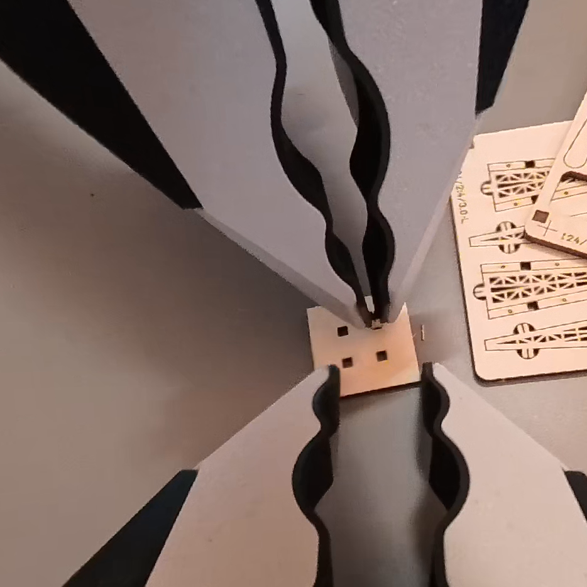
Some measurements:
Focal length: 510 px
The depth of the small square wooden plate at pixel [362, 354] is 15.6 cm.
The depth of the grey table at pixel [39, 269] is 21.1 cm.
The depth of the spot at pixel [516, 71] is 19.8 cm.
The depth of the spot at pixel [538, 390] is 13.7 cm.
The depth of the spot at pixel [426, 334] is 15.6 cm.
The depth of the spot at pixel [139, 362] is 18.0 cm.
